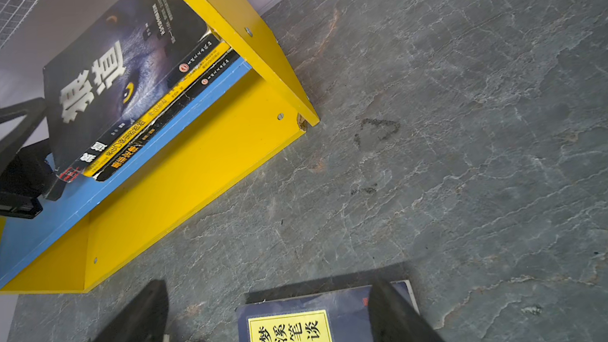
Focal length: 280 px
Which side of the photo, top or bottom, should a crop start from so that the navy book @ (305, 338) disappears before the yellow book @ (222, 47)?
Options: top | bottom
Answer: bottom
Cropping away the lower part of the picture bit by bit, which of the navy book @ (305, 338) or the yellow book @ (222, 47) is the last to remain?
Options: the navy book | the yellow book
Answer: the yellow book
